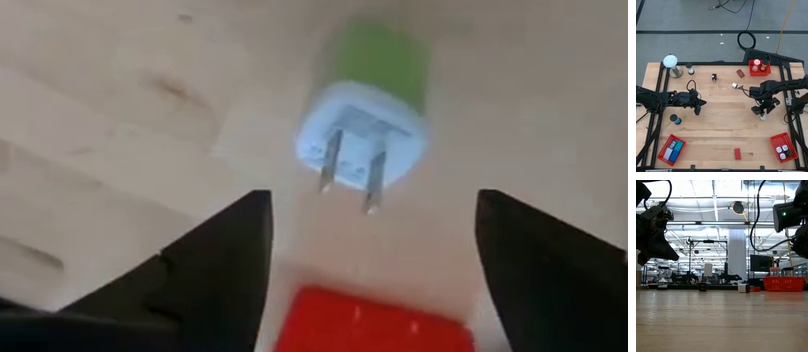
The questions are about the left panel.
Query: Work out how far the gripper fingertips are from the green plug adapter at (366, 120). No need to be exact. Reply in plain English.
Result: Distance from the fingertips to the green plug adapter at (366, 120): 3 cm.
